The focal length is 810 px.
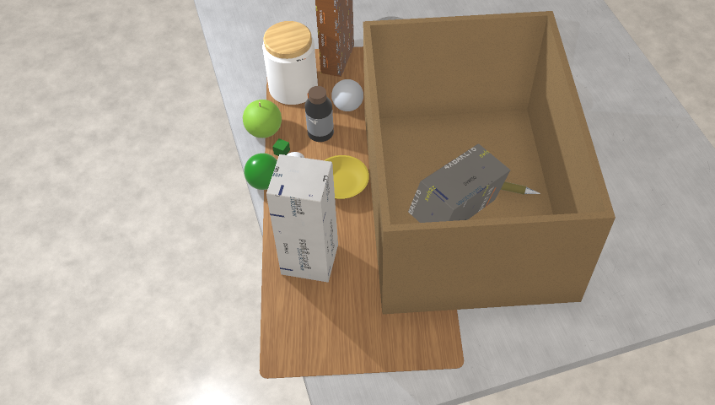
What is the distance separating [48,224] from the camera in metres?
2.127

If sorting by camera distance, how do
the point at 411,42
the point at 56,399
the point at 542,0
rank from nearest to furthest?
the point at 411,42
the point at 542,0
the point at 56,399

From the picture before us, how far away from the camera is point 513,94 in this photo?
141.8 cm

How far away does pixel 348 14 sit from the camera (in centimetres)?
146.9

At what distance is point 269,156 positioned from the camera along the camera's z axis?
1333mm

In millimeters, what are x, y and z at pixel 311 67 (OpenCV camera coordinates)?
(-80, -235, 1425)

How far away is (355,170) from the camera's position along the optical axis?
137.3cm

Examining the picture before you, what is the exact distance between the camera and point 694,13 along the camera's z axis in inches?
100.73

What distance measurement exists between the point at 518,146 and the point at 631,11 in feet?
4.602

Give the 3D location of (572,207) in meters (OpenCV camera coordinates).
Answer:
(0.318, 0.008, 1.202)

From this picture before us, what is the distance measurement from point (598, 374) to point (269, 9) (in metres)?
1.084

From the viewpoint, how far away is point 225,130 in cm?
230.9

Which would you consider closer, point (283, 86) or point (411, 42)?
point (411, 42)

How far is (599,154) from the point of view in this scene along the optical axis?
1.395 metres

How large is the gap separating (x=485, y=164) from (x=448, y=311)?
0.742 feet

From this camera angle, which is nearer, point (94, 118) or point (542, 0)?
point (542, 0)

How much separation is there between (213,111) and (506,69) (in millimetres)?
1188

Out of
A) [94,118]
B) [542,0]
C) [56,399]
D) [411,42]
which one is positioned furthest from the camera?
[94,118]

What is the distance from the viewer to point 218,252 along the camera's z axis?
2.065m

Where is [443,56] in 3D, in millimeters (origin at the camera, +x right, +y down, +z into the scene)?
(142, -240, 1335)

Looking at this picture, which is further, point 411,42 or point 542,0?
point 542,0

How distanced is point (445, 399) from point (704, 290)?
0.437m

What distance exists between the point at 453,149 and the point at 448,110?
0.271 ft
